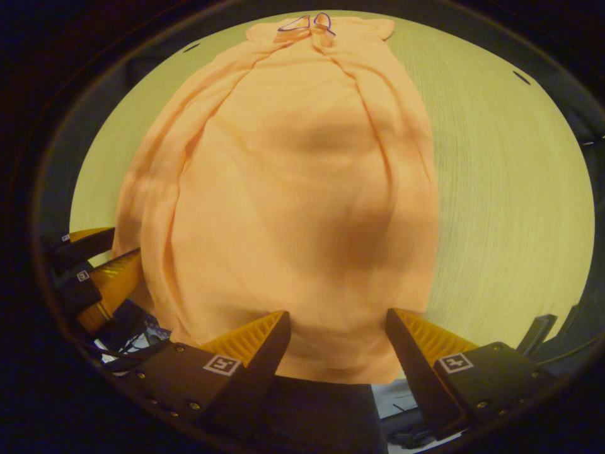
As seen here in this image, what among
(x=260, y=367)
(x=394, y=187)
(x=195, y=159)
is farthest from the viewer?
(x=195, y=159)

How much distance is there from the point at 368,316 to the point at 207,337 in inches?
5.90

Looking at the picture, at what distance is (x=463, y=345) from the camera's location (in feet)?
0.204

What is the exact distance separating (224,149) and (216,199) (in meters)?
0.049

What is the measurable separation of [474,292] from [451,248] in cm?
5.2

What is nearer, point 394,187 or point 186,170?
point 394,187

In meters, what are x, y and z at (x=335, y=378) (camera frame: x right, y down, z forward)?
(0.022, 0.158, 0.134)

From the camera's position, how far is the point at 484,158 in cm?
11.5

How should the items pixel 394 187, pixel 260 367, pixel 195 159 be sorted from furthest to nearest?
pixel 195 159
pixel 394 187
pixel 260 367

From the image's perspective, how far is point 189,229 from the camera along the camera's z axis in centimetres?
15.7

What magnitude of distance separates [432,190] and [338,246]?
0.084 meters

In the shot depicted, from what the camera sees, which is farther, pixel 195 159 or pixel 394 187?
pixel 195 159

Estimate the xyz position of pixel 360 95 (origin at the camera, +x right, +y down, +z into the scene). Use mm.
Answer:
(44, -130, 134)

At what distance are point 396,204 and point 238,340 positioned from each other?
141 mm

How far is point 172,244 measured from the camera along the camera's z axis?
0.160 meters

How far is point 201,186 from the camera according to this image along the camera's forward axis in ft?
0.504

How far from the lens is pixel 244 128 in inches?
5.95

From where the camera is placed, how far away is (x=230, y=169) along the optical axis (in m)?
0.149

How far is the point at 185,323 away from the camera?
158mm

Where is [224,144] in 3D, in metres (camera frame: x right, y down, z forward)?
(-0.070, -0.078, 0.151)

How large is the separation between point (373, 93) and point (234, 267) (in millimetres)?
201

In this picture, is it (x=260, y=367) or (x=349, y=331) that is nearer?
(x=260, y=367)

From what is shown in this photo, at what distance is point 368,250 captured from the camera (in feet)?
0.429
